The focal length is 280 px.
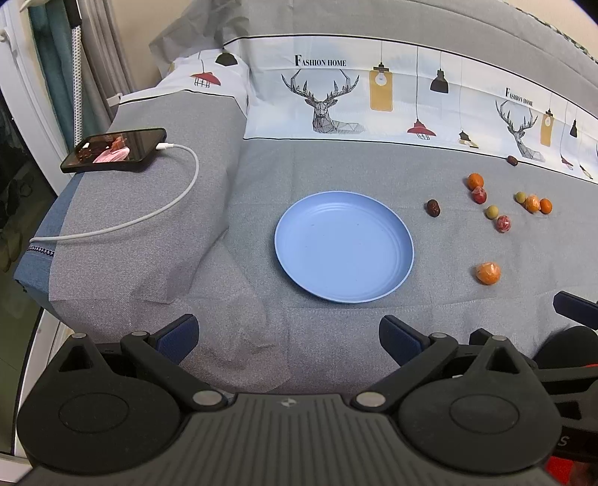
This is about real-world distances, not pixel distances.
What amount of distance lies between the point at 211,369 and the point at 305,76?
2.140 ft

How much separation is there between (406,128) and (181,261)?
1.984 feet

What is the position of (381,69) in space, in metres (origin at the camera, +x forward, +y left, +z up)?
(0.564, -0.227, 0.452)

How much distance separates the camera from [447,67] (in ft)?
1.73

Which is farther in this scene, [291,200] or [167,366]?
[291,200]

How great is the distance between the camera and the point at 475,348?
82 mm

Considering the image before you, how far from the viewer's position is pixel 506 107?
1.806 feet

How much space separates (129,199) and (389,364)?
355mm

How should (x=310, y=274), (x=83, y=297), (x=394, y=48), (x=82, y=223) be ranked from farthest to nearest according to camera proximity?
(x=394, y=48) → (x=310, y=274) → (x=82, y=223) → (x=83, y=297)

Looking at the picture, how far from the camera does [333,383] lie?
29.2 cm

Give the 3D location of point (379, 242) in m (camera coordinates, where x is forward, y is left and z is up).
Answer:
(0.400, -0.132, 0.010)

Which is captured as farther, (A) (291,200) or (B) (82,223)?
(A) (291,200)

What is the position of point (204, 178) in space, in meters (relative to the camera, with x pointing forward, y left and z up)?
(0.334, 0.110, 0.091)

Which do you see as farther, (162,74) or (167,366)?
(162,74)

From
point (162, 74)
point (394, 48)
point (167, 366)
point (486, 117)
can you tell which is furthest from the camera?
point (162, 74)

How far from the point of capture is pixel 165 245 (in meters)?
0.26

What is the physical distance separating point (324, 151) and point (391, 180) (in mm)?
152

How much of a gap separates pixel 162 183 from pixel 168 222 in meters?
0.05

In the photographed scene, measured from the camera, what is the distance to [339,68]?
57.3 centimetres

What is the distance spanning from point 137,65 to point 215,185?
83.4 centimetres

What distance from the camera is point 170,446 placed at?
1.61 inches

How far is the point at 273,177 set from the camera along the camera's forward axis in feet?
1.64

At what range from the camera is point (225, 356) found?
0.843 feet
